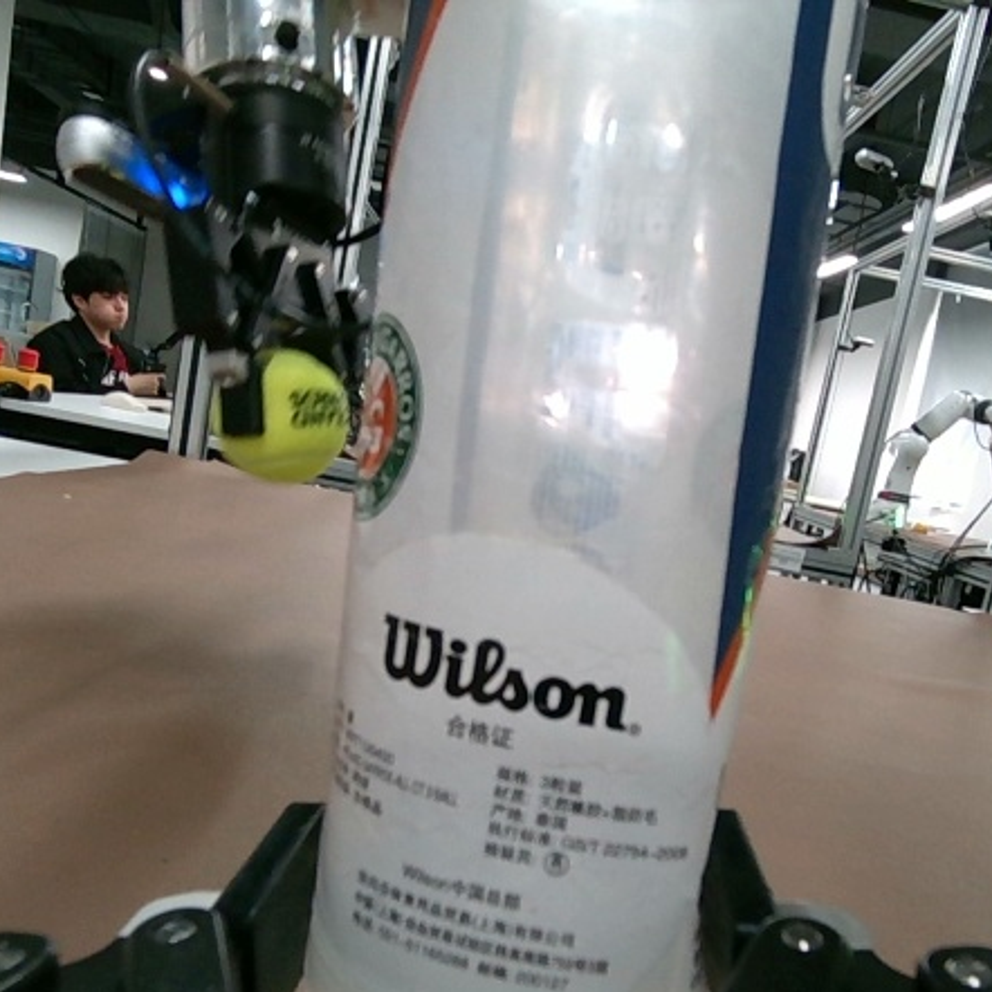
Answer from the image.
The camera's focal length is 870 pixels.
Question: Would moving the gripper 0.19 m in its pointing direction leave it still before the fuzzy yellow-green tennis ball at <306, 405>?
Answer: yep

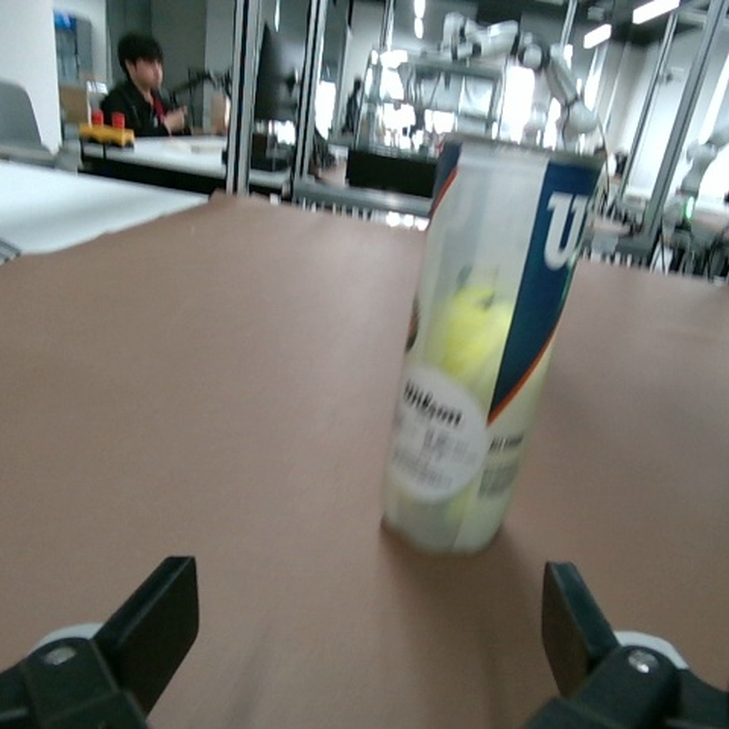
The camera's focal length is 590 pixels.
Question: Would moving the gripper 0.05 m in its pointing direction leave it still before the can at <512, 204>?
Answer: yep

